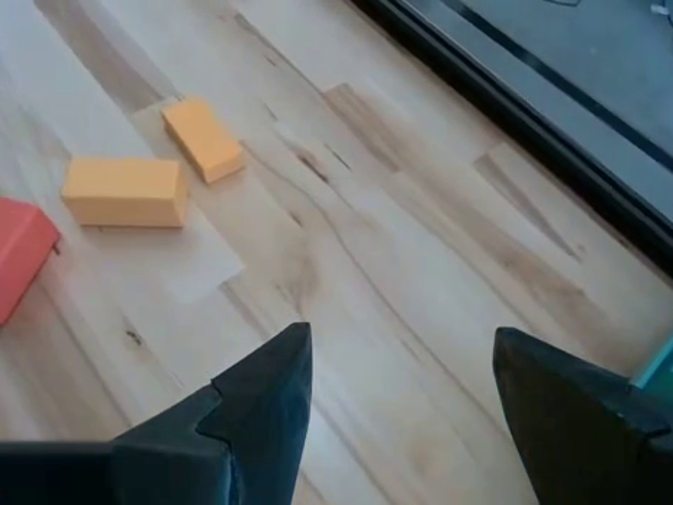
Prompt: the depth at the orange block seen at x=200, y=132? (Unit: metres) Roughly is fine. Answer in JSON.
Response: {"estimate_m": 0.31}

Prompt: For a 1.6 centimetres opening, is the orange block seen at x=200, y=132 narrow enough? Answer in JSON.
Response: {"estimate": false}

